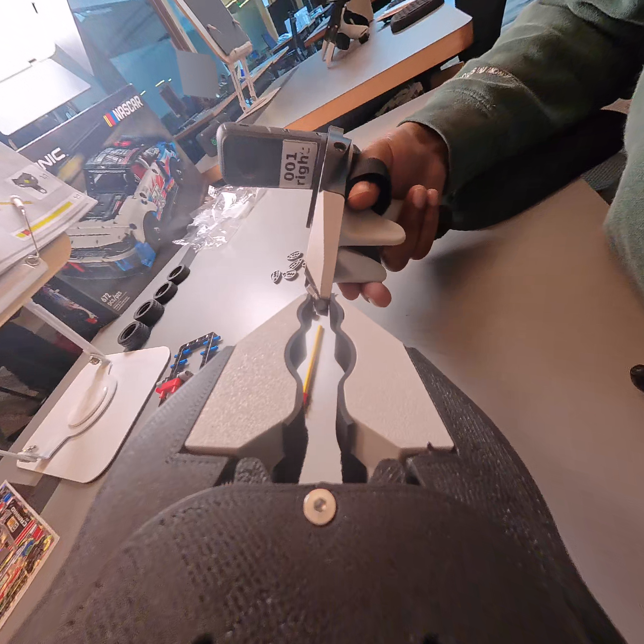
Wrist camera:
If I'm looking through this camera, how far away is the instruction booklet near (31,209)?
approximately 32.5 cm

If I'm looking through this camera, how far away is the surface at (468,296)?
approximately 22.0 cm

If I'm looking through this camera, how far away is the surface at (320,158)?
approximately 19.9 cm

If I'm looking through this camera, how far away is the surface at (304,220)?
approximately 43.4 cm

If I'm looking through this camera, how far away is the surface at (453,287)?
approximately 23.2 cm

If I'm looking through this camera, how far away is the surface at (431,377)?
approximately 8.4 cm

